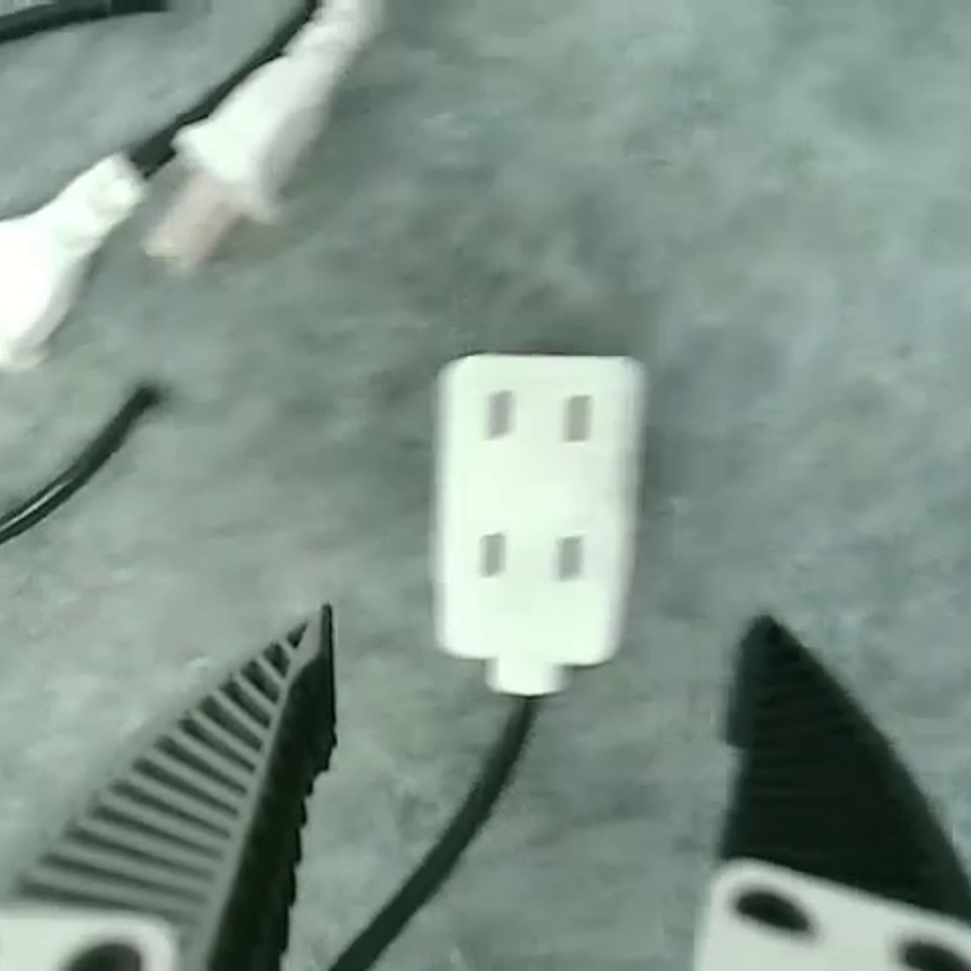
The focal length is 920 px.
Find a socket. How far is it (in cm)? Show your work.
Position in the image: (539, 506)
Opposite edges: (528, 695), (543, 356)
Apparent size = √((543 - 528)² + (695 - 356)²) = 339 px
Actual size ≈ 5.5 cm
Depth = focal length × actual size / apparent size = 920 × 5.5 / 339 = 14.9 cm
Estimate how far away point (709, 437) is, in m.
0.149
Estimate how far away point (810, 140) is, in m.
0.140
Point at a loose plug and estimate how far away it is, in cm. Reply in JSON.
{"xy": [3, 296], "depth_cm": 14.4}
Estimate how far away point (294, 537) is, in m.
0.151
